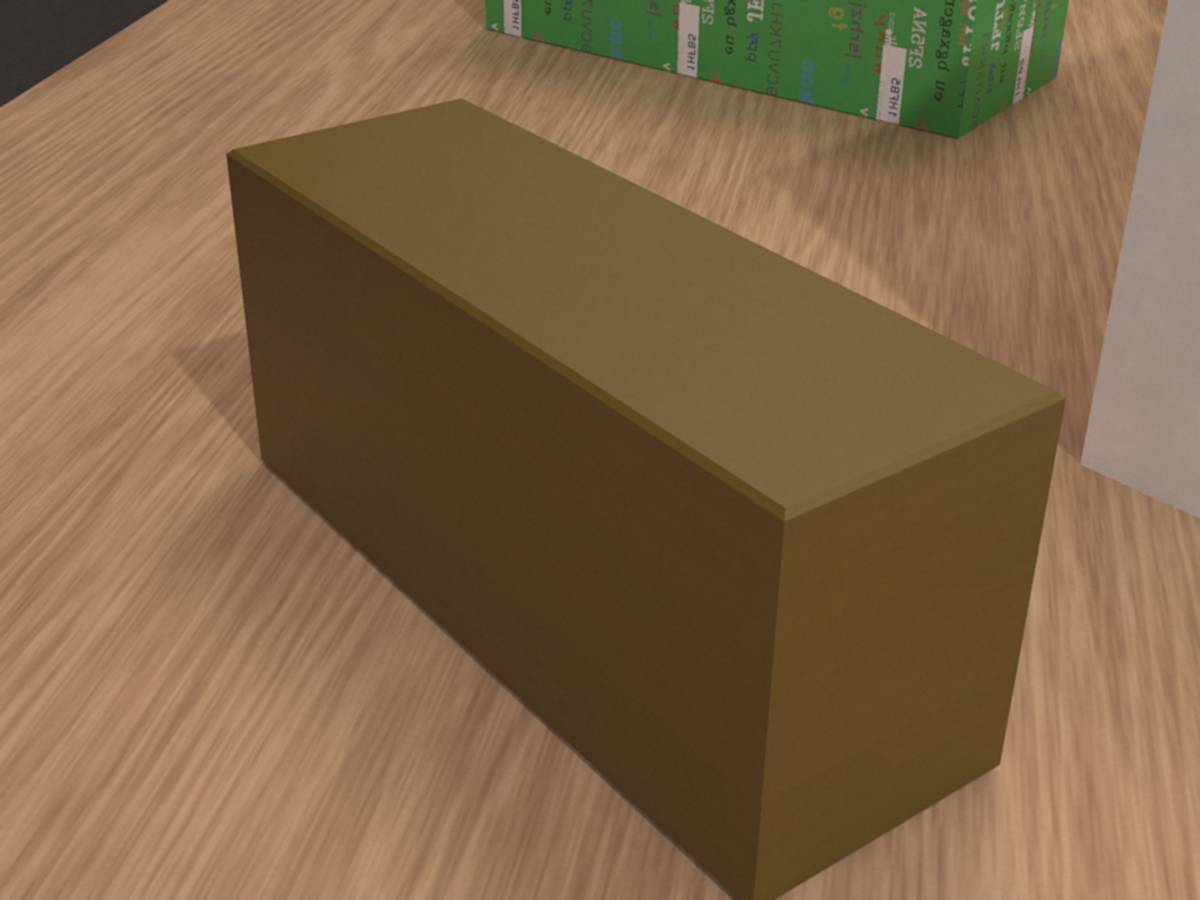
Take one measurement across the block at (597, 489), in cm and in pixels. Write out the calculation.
Actual size ≈ 7.5 cm
Edges: (503, 682), (726, 229)
Size in pixels = √((726 − 503)² + (682 − 229)²) = 505 px
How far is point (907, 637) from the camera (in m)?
0.199
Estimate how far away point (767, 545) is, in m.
0.178
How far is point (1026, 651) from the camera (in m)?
0.252
